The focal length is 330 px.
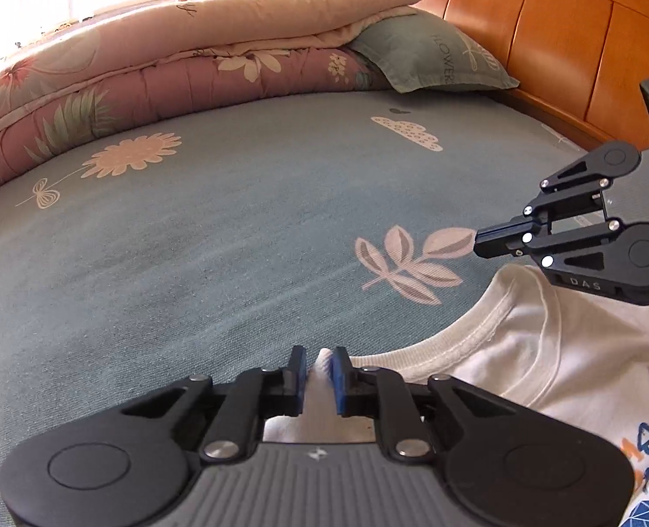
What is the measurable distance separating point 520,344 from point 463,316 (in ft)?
0.15

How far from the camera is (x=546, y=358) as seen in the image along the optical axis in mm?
172

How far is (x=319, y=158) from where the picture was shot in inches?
13.99

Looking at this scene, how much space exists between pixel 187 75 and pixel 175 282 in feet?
1.48

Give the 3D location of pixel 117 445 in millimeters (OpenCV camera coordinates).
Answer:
(-45, 39, 51)

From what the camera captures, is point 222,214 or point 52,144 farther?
point 52,144

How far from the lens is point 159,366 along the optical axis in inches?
6.38

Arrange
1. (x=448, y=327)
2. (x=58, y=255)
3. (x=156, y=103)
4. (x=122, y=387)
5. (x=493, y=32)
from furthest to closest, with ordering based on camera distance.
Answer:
(x=493, y=32)
(x=156, y=103)
(x=58, y=255)
(x=448, y=327)
(x=122, y=387)

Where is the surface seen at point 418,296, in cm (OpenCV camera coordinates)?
(6.4, 2.2, 21.4)

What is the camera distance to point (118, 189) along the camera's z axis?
0.30 metres

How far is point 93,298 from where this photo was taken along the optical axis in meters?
0.19

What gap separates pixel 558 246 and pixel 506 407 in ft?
0.44

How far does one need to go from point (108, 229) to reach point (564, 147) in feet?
2.70

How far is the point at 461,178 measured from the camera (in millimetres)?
346

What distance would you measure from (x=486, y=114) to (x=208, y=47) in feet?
1.93

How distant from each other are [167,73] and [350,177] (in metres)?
0.41

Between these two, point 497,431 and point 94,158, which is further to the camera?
point 94,158

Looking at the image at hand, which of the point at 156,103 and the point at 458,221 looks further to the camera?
the point at 156,103

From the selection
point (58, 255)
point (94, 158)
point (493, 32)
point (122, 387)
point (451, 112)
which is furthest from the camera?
point (493, 32)

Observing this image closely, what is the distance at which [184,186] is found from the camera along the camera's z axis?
0.30 meters

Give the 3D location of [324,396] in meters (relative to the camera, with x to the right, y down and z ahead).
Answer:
(0.000, 0.063, 0.146)

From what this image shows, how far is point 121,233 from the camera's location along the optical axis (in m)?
0.24

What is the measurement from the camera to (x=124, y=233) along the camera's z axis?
24.5 cm
